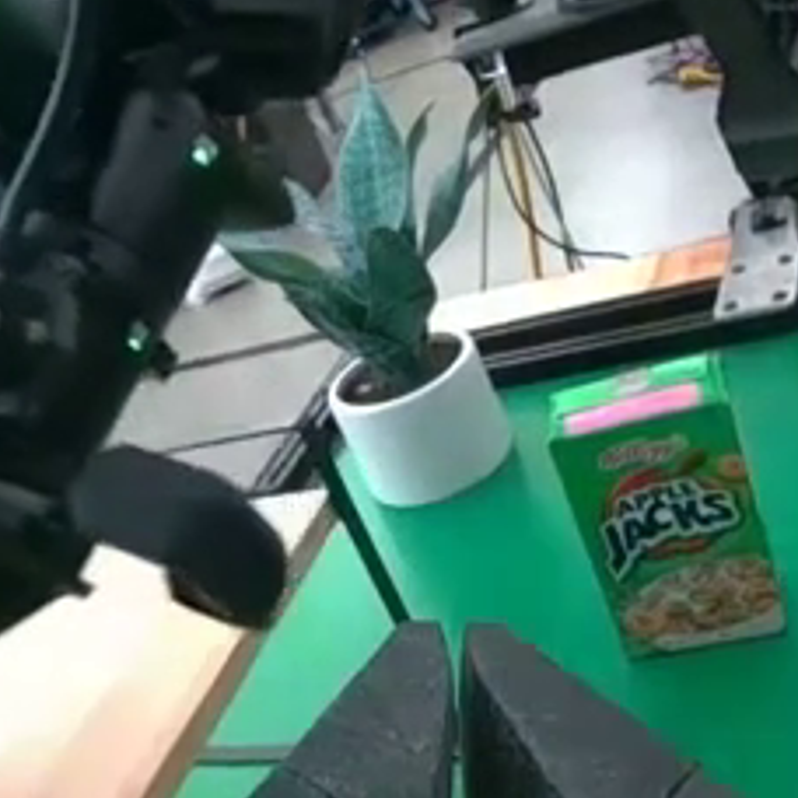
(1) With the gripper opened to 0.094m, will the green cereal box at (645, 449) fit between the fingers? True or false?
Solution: true
